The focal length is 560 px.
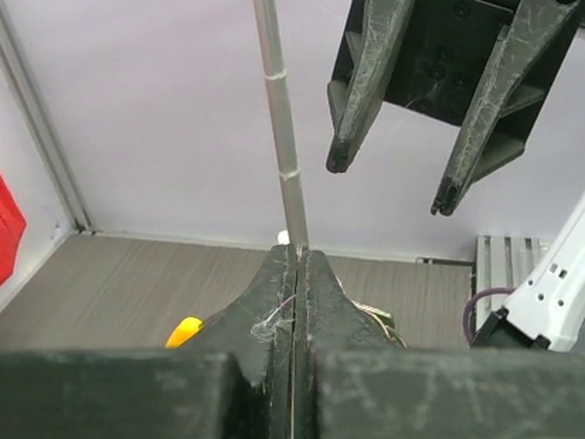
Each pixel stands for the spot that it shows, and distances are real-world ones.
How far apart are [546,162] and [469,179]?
66.0 centimetres

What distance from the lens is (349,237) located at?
0.907 metres

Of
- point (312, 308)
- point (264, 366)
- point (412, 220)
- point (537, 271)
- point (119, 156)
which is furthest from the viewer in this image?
point (119, 156)

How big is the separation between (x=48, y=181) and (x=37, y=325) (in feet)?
0.895

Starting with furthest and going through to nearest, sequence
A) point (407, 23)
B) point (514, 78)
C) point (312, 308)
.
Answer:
point (407, 23)
point (514, 78)
point (312, 308)

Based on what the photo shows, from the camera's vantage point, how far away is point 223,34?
0.756m

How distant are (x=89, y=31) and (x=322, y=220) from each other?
1.489 feet

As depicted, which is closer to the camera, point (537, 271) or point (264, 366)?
point (264, 366)

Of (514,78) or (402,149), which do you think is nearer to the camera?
(514,78)

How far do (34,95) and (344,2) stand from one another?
1.767 ft

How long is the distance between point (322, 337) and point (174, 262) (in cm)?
84.6

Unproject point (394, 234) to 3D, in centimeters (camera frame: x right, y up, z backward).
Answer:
(16.2, -2.3, -88.1)

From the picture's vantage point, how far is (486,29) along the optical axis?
0.201 m

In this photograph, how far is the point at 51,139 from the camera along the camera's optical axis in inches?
37.21

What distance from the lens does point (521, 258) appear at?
0.791 meters

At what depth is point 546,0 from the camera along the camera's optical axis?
167mm

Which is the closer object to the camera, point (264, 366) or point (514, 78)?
point (264, 366)

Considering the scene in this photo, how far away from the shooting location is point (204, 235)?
3.254 ft

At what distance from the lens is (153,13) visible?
764 millimetres

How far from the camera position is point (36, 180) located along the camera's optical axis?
3.119 ft

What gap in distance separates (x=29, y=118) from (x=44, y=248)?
8.93 inches

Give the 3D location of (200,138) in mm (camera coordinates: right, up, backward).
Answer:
(-144, 128, -870)

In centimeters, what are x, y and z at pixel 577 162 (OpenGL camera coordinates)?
(38.5, 7.7, -73.6)
